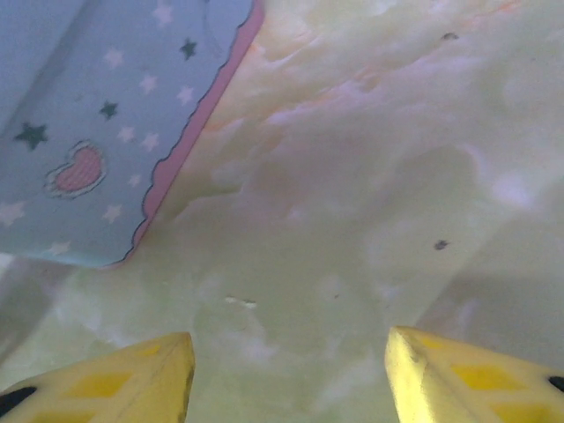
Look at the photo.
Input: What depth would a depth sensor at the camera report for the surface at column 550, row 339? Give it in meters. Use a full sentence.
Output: The photo places the surface at column 550, row 339 at a depth of 0.086 m.
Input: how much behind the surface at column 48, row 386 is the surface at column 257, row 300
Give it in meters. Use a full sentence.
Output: Subtracting the depth of the surface at column 48, row 386 from that of the surface at column 257, row 300 gives 0.044 m.
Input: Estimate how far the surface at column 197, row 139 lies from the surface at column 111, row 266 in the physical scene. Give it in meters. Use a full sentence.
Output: Measured in 3D, the distance from the surface at column 111, row 266 to the surface at column 197, row 139 is 0.058 m.
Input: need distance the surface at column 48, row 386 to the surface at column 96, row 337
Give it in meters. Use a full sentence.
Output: The surface at column 48, row 386 and the surface at column 96, row 337 are 0.061 m apart.
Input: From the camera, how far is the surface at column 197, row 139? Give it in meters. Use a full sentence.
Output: The distance between the camera and the surface at column 197, row 139 comes out to 0.132 m.
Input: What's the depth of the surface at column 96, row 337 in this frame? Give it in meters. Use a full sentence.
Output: Measured from the camera, the surface at column 96, row 337 is 0.121 m away.
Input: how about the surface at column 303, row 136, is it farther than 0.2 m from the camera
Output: Nope.
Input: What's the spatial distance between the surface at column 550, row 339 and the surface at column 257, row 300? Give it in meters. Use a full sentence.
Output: Taking depth into account, the surface at column 550, row 339 and the surface at column 257, row 300 are 0.080 m apart.
